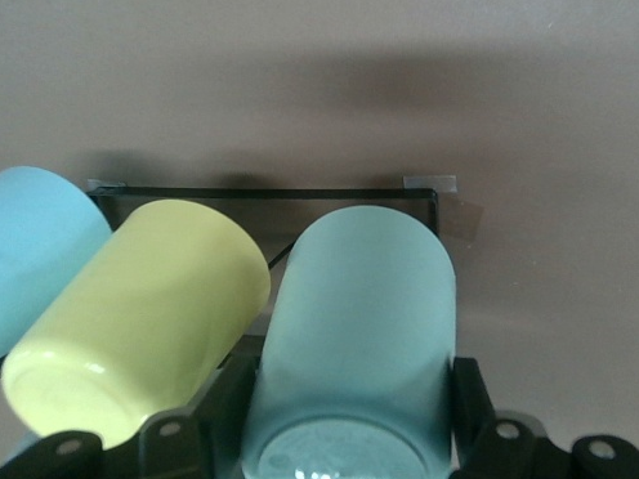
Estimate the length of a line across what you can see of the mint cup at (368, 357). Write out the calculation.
Actual size ≈ 5.6 cm
Opposite edges: (261, 354), (452, 361)
Size in the image = √((452 − 261)² + (361 − 354)²) = 191 px
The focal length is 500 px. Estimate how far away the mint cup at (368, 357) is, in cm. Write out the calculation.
Depth = focal length × actual size / size in the image = 500 × 5.6 / 191 = 14.7 cm
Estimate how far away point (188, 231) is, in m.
0.210
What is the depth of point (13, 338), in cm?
19.8
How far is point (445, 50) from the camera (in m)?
0.258
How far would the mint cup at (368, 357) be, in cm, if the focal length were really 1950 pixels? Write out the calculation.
Depth = focal length × actual size / size in the image = 1950 × 5.6 / 191 = 57.2 cm
